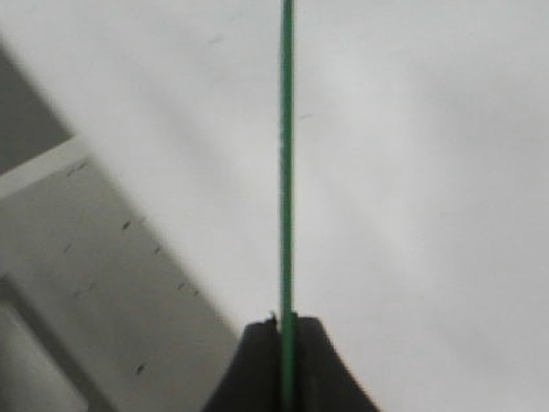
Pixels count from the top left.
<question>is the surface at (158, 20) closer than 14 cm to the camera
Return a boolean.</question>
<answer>false</answer>
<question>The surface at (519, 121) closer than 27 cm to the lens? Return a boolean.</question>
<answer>true</answer>
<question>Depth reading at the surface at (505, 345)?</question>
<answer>around 20 cm</answer>
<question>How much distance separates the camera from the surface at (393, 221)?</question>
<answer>around 20 cm</answer>
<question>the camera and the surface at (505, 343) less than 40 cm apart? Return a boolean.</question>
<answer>true</answer>
